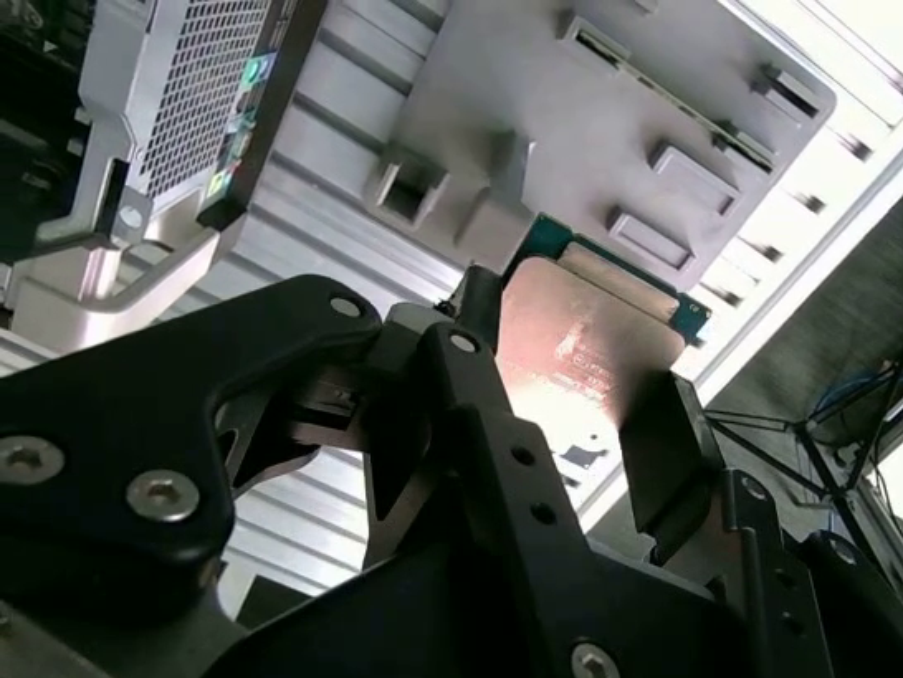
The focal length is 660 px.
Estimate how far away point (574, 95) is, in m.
0.380
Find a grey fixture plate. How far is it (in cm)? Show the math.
Pixel: (508, 66)
Edge pixels: (404, 108), (794, 157)
Span in the image = √((794 − 404)² + (157 − 108)²) = 393 px
Real span ≈ 23.7 cm
Distance = focal length × real span / span in the image = 660 × 23.7 / 393 = 39.8 cm
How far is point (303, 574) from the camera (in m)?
0.622
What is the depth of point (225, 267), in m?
0.452
